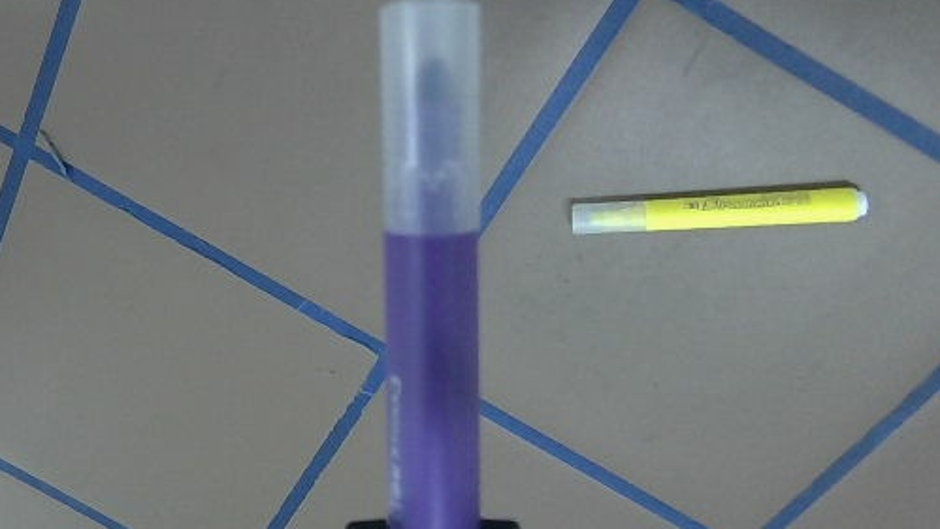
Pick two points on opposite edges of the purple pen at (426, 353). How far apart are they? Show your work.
Physical size ~ 1.4 cm
Endpoints: (387, 353), (477, 353)
Size in the image = 477 - 387 = 90 px
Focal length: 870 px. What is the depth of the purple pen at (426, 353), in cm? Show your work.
Distance = focal length * physical size / size in the image = 870 * 1.4 / 90 = 13.5 cm
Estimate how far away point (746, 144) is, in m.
0.409
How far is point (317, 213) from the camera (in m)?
0.472
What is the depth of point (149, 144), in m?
0.475
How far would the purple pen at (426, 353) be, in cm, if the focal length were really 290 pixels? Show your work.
Distance = focal length * physical size / size in the image = 290 * 1.4 / 90 = 4.5 cm
